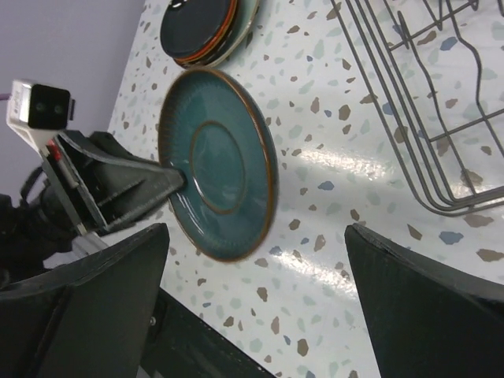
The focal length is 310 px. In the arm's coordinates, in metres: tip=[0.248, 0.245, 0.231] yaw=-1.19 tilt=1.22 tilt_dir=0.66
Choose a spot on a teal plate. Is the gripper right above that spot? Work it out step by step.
Teal plate: pixel (214, 137)
Going straight down, the gripper lands at: (383, 252)
Gap right in the image ~ -0.064 m
Gap up in the image ~ 0.077 m
Image right, in the arm's axes = (cos(yaw), sin(yaw)) = (cos(-1.19), sin(-1.19)) = (0.372, -0.928)
Image up, in the arm's axes = (-sin(yaw), cos(yaw)) = (0.928, 0.372)
Move = gap right * image right + gap up * image up = -0.064 * (0.372, -0.928) + 0.077 * (0.928, 0.372) = (0.048, 0.088) m
New position = tip + move = (0.248, 0.245) + (0.048, 0.088) = (0.296, 0.333) m
Length of the move = sqrt(0.048**2 + 0.088**2) = 0.100 m
Lined up (within 0.02 m)? 0.100 >= 0.02, so no
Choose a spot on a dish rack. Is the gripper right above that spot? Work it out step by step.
Dish rack: pixel (426, 54)
Going straight down, the gripper lands at: (383, 252)
Gap right in the image ~ 0.065 m
Gap up in the image ~ 0.199 m
Image right, in the arm's axes = (cos(yaw), sin(yaw)) = (cos(-1.19), sin(-1.19)) = (0.372, -0.928)
Image up, in the arm's axes = (-sin(yaw), cos(yaw)) = (0.928, 0.372)
Move = gap right * image right + gap up * image up = 0.065 * (0.372, -0.928) + 0.199 * (0.928, 0.372) = (0.209, 0.014) m
New position = tip + move = (0.248, 0.245) + (0.209, 0.014) = (0.457, 0.259) m
Length of the move = sqrt(0.209**2 + 0.014**2) = 0.209 m
Lined up (within 0.02 m)? 0.209 >= 0.02, so no
